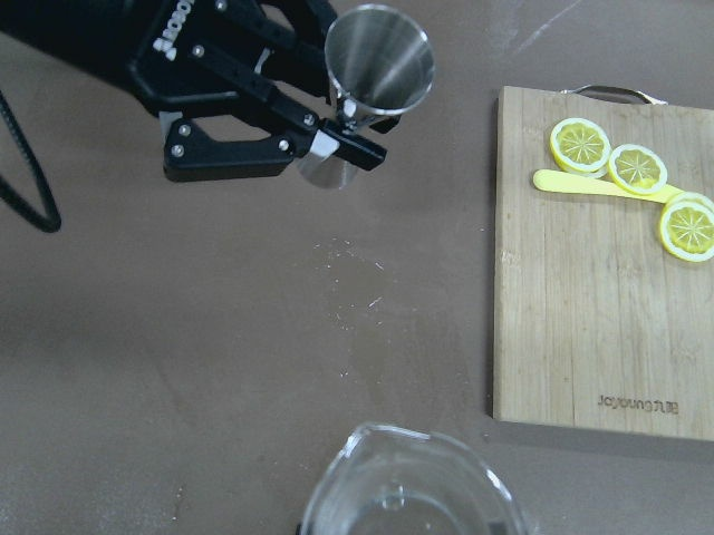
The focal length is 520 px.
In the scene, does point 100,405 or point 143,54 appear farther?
point 100,405

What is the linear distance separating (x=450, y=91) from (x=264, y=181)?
0.21 metres

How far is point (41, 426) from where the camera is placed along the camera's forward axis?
42.1 centimetres

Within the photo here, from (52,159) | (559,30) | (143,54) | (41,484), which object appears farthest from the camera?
(559,30)

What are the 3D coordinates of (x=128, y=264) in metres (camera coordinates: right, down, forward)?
(-0.207, -0.001, 0.464)

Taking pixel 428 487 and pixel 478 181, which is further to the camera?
pixel 478 181

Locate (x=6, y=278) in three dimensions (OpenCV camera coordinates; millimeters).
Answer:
(-311, 11, 455)

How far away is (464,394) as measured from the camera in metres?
0.45

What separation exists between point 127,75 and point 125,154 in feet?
0.95

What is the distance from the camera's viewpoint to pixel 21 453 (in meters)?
0.41

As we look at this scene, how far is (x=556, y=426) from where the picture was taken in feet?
1.46

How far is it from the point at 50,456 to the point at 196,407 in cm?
12.0

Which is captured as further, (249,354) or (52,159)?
(52,159)

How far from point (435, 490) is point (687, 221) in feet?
1.10

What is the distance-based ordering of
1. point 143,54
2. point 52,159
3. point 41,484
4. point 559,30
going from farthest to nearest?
1. point 559,30
2. point 52,159
3. point 41,484
4. point 143,54

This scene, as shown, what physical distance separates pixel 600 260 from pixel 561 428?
156mm

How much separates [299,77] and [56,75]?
38.2 cm

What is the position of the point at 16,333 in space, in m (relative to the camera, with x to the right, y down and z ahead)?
(-0.293, 0.058, 0.441)

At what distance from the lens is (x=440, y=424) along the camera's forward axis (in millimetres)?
440

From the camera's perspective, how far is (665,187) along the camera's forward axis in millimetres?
490

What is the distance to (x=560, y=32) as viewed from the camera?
568 mm

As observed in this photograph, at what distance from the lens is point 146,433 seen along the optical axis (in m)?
0.42

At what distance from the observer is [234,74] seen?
239 mm
